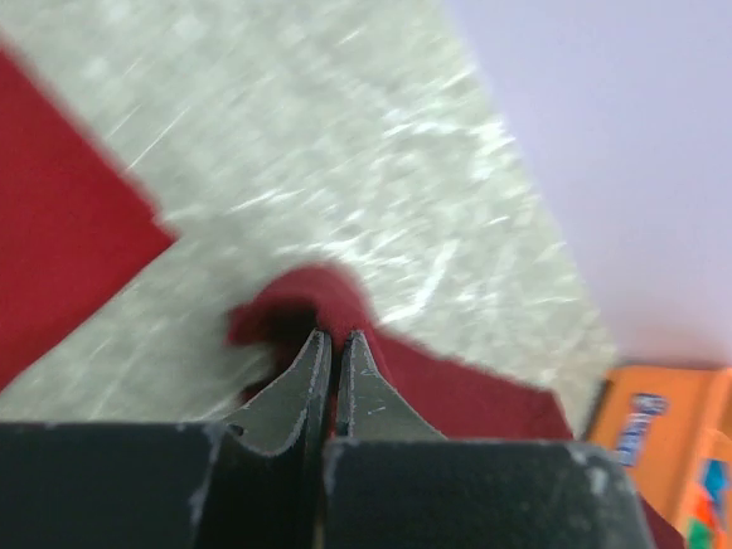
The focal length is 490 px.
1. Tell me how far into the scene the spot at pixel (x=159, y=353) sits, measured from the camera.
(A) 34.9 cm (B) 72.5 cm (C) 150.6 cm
(A) 34.9 cm
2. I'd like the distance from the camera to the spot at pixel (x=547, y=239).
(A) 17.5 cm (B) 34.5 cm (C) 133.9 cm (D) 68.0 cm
(D) 68.0 cm
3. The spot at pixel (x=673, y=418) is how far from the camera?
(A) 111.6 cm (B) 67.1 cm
(B) 67.1 cm
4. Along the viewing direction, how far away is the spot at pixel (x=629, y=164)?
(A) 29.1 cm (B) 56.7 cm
(B) 56.7 cm
